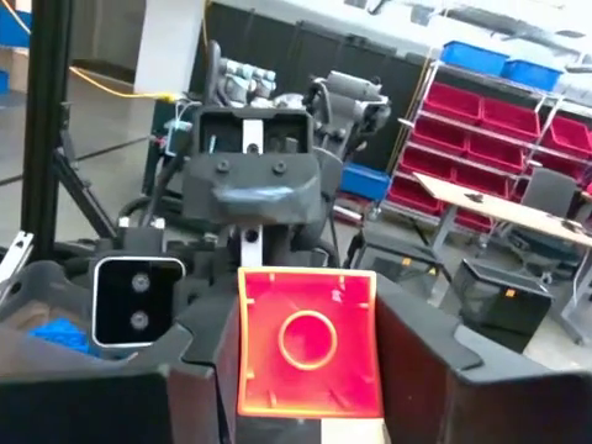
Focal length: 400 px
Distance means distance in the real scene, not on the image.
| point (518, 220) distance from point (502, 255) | 1.05 m. |
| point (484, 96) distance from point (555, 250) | 1.52 m. |
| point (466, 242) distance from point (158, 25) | 4.24 m. |
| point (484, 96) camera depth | 3.83 m. |
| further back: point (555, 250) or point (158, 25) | Point (158, 25). |
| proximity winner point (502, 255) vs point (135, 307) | Point (135, 307). |
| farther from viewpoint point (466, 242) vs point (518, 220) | Point (466, 242). |
